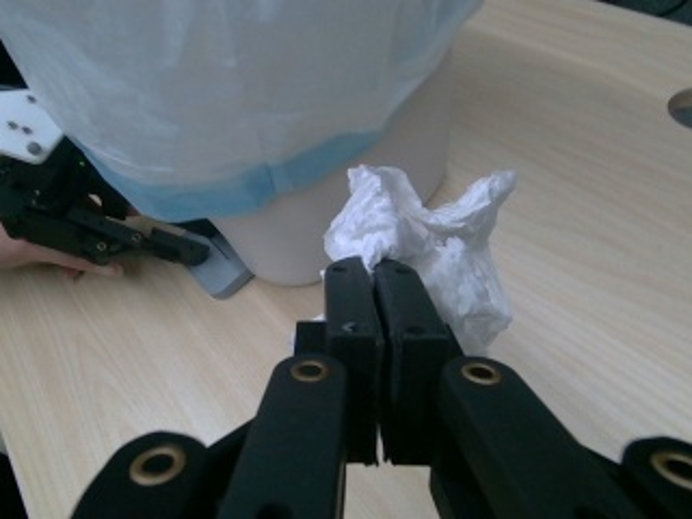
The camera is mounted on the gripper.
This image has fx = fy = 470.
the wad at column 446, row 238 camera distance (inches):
5.5
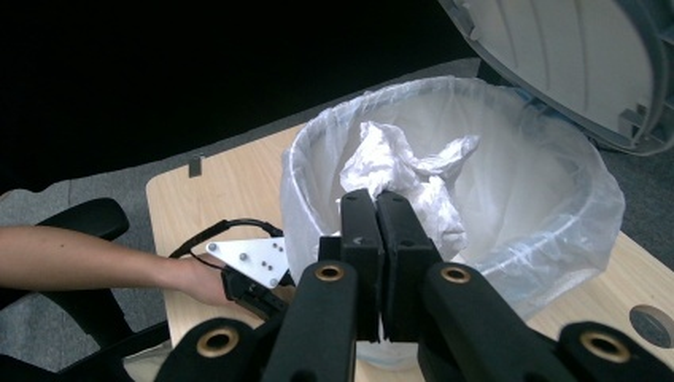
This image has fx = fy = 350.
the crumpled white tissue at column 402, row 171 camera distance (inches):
5.4
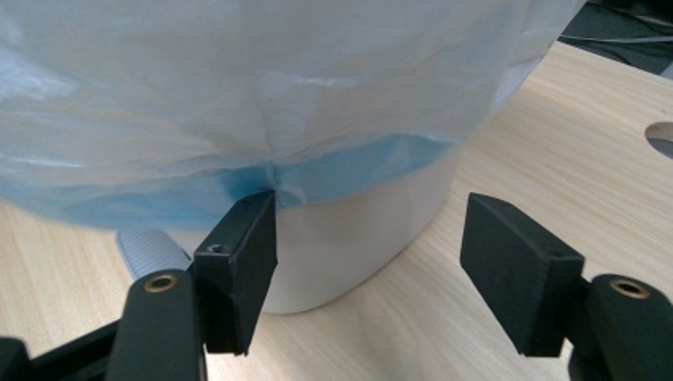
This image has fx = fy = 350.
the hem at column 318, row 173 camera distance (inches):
3.8
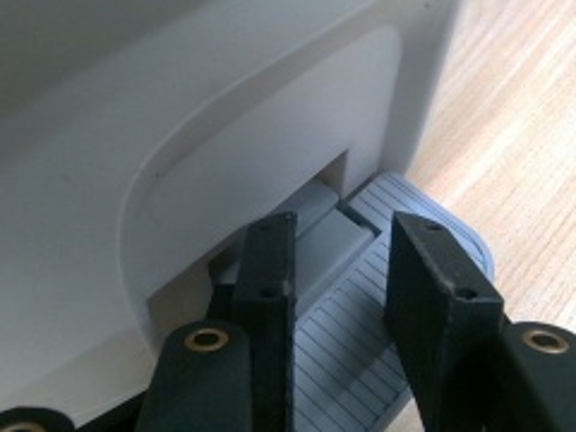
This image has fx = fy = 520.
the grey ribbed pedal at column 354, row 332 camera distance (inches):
3.8
